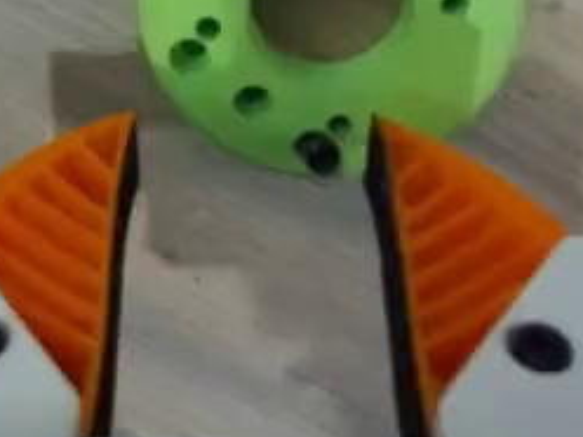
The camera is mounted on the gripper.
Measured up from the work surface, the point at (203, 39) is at 19 mm.
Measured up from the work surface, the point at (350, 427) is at 0 mm.
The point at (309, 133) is 16 mm above the work surface.
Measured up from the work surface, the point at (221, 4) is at 20 mm.
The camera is 207 mm above the work surface.
